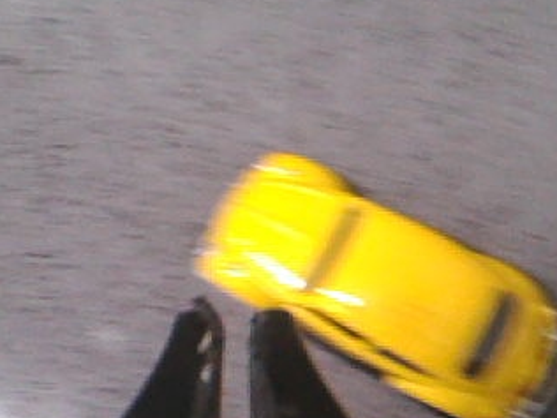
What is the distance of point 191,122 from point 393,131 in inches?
2.73

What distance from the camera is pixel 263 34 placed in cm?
30.3

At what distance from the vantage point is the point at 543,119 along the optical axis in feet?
0.958

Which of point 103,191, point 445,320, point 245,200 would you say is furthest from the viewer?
point 103,191

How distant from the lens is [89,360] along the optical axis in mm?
278

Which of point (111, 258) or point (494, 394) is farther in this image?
point (111, 258)

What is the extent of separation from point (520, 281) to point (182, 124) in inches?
4.77

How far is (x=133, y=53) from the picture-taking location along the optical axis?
0.303 m

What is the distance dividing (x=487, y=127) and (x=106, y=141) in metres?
0.129

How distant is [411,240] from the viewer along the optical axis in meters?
0.246

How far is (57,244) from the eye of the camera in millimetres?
287

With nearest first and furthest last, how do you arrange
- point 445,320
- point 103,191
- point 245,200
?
point 445,320 → point 245,200 → point 103,191

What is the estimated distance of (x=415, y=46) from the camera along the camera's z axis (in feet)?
0.984

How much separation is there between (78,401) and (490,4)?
192 millimetres

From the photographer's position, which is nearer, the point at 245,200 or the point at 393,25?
the point at 245,200

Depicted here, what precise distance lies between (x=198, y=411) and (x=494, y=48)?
234 millimetres

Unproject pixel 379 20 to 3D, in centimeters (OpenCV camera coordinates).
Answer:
(3.6, -6.7, 30.3)

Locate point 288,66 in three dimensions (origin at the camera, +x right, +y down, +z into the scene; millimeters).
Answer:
(3, -50, 300)

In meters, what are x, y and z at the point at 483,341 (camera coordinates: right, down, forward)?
(0.055, 0.035, 0.239)

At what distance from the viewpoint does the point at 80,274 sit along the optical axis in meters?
0.284

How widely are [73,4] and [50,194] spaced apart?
0.072 m

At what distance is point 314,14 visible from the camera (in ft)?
0.999

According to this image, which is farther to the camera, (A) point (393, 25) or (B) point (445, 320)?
(A) point (393, 25)
